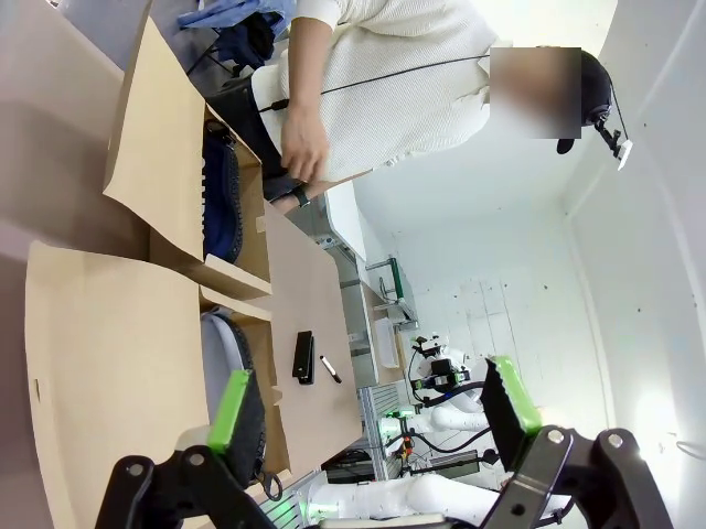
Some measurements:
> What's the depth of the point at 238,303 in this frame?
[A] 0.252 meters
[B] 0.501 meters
B
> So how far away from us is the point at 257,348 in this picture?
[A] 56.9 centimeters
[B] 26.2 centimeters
A
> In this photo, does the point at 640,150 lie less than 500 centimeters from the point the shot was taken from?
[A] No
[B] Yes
B
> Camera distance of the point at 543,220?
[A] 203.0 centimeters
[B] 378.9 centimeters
B
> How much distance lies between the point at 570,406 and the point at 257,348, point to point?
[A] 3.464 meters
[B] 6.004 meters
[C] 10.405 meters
A
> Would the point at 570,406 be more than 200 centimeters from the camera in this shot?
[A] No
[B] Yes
B
